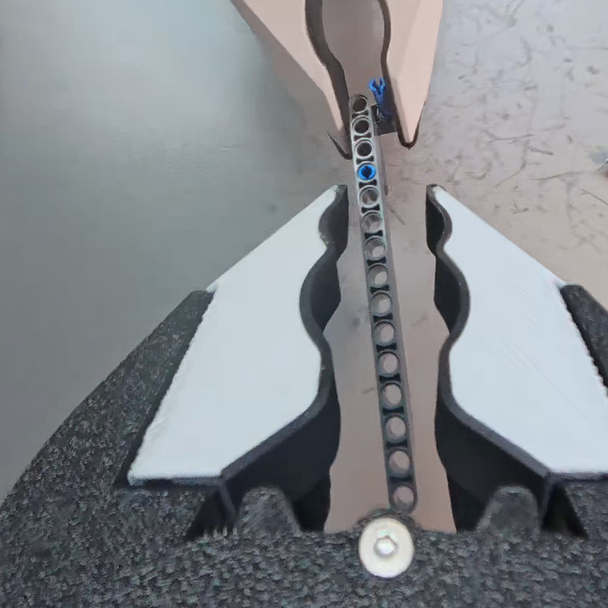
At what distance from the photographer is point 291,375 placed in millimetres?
80

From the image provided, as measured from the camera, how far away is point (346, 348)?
18.3cm

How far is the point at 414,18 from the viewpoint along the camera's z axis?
11.9 centimetres

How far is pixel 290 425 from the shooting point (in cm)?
7.3

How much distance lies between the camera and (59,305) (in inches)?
7.52

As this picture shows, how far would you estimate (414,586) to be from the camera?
52 millimetres

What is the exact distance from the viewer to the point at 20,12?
0.200 m

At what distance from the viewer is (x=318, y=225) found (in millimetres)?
114

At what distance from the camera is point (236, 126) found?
0.191 metres
